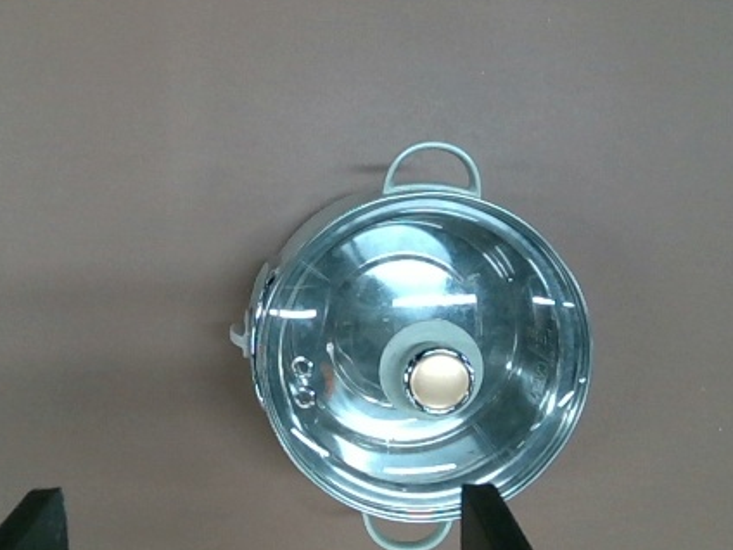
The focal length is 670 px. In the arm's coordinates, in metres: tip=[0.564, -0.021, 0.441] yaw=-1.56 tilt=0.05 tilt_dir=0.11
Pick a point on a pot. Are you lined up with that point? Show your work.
Pot: pixel (414, 332)
Where the gripper would land: (292, 301)
Gap right in the image ~ 0.085 m
Gap up in the image ~ -0.016 m
Image right, in the arm's axes = (cos(yaw), sin(yaw)) = (cos(-1.56), sin(-1.56)) = (0.011, -1.000)
Image up, in the arm's axes = (-sin(yaw), cos(yaw)) = (1.000, 0.011)
Move = gap right * image right + gap up * image up = 0.085 * (0.011, -1.000) + (-0.016) * (1.000, 0.011) = (-0.015, -0.085) m
Goal = tip + move = (0.564, -0.021) + (-0.015, -0.085) = (0.549, -0.106) m
Distance to move = sqrt((-0.015)**2 + (-0.085)**2) = 0.086 m
Lined up (within 0.02 m)? 0.086 >= 0.02, so no
